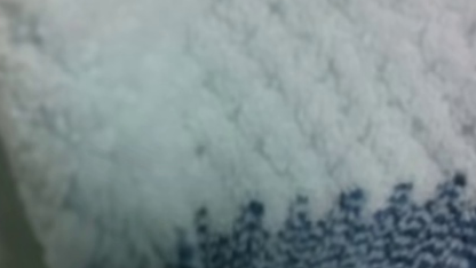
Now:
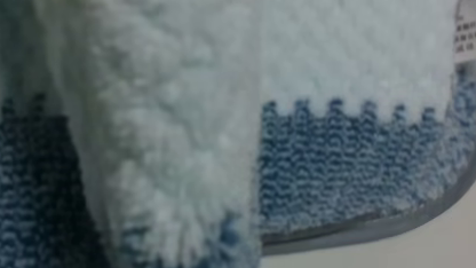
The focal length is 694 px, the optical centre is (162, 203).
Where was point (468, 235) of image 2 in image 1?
out of view
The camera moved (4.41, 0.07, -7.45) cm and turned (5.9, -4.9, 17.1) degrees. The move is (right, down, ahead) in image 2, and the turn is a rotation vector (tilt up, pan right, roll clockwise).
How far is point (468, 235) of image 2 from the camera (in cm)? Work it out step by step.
In image 1: out of view, so can't triangulate
Estimated depth ≈ 22.7 cm
